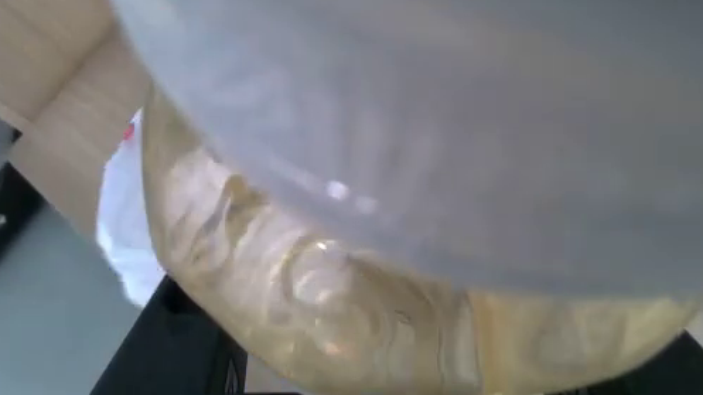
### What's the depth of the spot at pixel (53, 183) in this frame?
approx. 60.2 cm

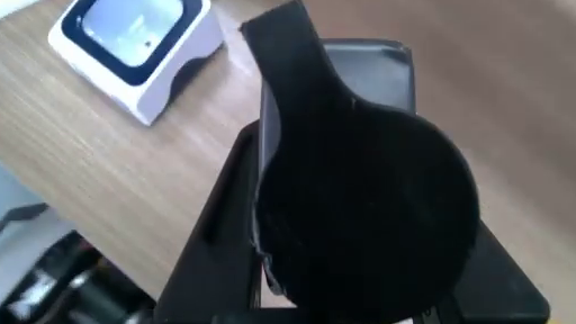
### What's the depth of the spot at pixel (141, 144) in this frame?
approx. 31.7 cm

